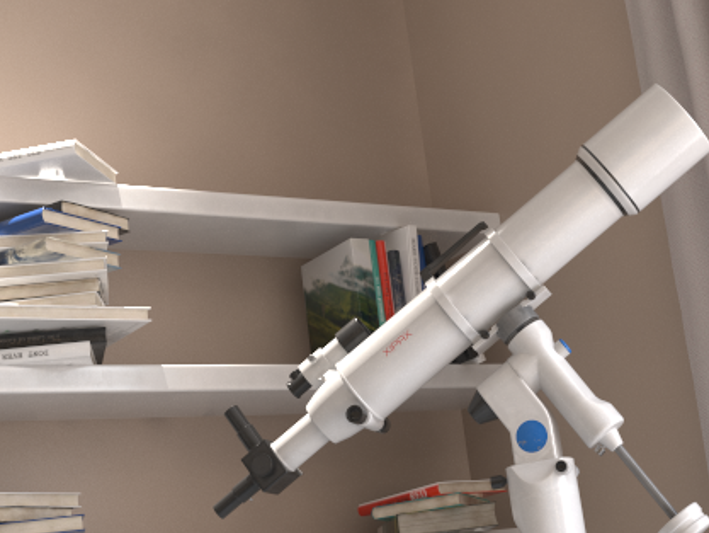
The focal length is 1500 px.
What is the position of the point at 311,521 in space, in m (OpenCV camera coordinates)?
(-0.08, 0.50, 3.01)

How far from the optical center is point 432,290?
6.57 ft

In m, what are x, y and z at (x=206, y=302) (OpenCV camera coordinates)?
(-0.29, 0.07, 3.01)

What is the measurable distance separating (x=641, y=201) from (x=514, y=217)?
0.56 ft

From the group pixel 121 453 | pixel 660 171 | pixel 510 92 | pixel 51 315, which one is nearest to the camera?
pixel 660 171

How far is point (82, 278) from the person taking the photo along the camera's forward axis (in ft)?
8.42

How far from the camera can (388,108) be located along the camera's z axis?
3.41m

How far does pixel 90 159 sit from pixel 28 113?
1.19 ft

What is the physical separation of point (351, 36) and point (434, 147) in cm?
32

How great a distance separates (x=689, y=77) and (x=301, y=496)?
1137 millimetres

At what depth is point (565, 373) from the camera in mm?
1945

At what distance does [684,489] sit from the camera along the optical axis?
2.71 m

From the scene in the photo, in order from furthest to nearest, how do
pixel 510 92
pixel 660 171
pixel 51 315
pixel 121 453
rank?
pixel 510 92 → pixel 121 453 → pixel 51 315 → pixel 660 171

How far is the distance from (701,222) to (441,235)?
706mm

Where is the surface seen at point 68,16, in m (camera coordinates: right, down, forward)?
(-0.57, -0.50, 3.03)

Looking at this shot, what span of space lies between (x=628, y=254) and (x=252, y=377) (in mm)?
747

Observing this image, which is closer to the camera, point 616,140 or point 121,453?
point 616,140

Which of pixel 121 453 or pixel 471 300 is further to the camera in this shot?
pixel 121 453

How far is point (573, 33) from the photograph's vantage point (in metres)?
3.00

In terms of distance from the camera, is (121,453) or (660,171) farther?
(121,453)

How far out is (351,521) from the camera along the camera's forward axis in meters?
3.05

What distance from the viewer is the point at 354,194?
3.29 metres

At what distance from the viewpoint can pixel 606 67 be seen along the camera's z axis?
2.92m
